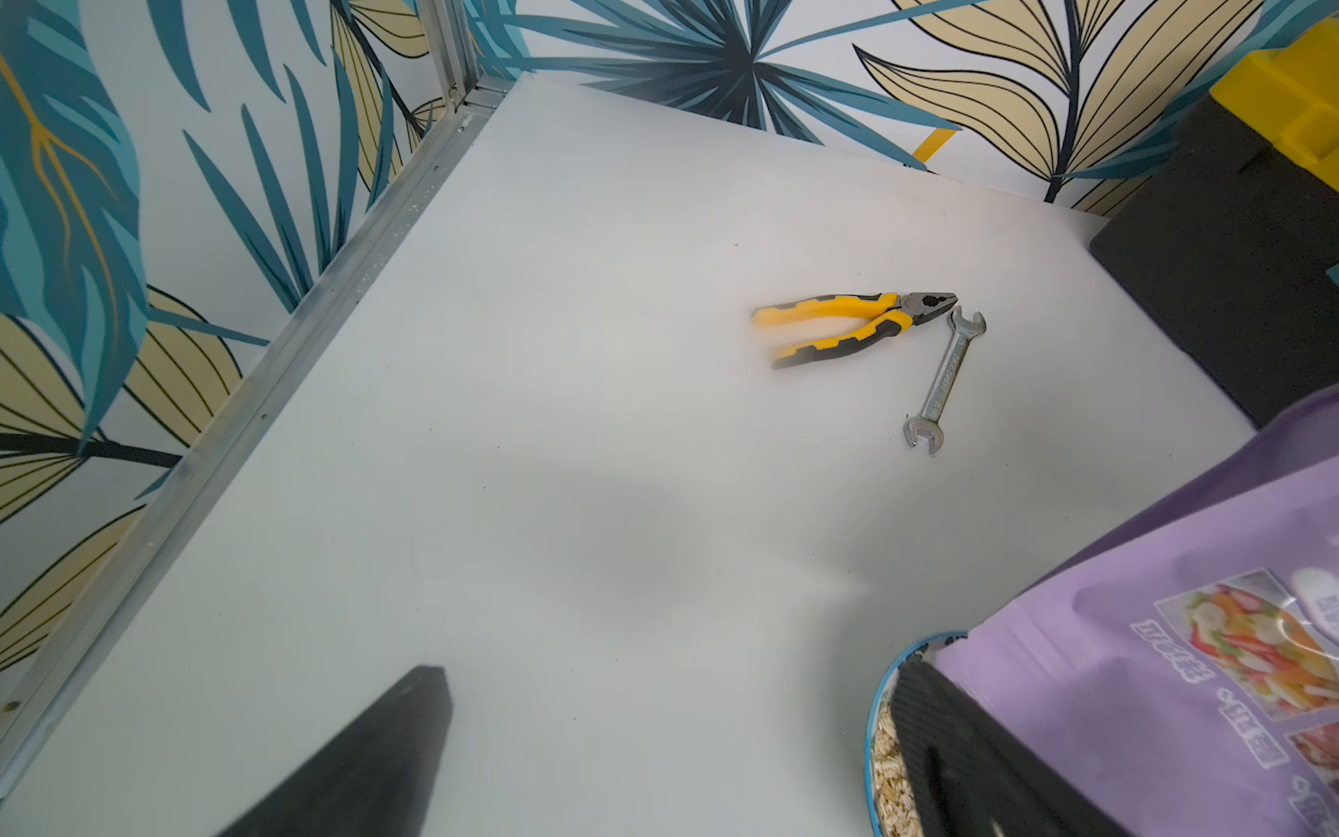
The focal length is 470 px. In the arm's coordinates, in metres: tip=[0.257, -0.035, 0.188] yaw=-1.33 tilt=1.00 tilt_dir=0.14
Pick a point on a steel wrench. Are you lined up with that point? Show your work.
Steel wrench: at (923, 425)
Where the gripper would land, going straight down: (620, 696)
Offset right in the image ≈ 0.211 m
Offset up in the image ≈ 0.159 m
Image right, in the arm's axes = (cos(yaw), sin(yaw)) = (cos(-1.33), sin(-1.33)) = (0.238, -0.971)
Image up, in the arm's axes = (-sin(yaw), cos(yaw)) = (0.971, 0.238)
Move = offset right × image right + offset up × image up = 0.211 × (0.238, -0.971) + 0.159 × (0.971, 0.238) = (0.205, -0.167) m
Goal = tip + move = (0.257, -0.035) + (0.205, -0.167) = (0.462, -0.202) m
Distance to move = √(0.205² + (-0.167)²) = 0.264 m
Lined up (within 0.02 m)? 0.264 ≥ 0.02, so no
